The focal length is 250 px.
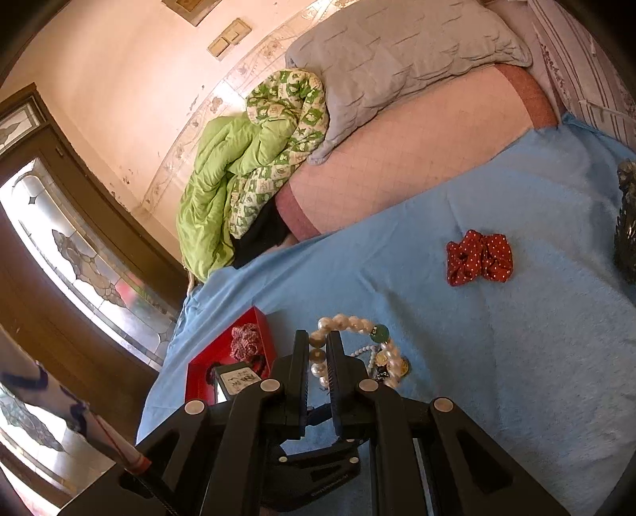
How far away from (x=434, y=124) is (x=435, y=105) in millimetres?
48

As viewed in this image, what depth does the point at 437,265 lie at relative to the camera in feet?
1.018

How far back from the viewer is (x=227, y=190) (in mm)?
740

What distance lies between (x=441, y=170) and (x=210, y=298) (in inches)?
31.41

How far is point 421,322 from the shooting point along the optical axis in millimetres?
272

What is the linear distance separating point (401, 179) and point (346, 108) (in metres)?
0.199

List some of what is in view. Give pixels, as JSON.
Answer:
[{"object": "pearl bracelet", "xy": [358, 330]}]

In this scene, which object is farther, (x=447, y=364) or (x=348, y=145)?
(x=348, y=145)

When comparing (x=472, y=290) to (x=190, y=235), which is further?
(x=190, y=235)

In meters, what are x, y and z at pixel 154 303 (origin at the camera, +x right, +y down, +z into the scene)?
(-0.845, 0.157, 1.088)

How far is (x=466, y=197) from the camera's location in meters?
0.355

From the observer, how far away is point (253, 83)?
2.038ft

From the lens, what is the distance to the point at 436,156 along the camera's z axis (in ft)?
1.420

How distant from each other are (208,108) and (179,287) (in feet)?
3.116

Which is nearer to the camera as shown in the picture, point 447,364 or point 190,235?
point 447,364

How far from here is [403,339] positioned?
0.896 feet

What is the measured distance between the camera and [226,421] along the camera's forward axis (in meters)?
0.060

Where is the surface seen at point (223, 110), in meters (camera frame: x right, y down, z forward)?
(-0.333, -0.602, 0.707)
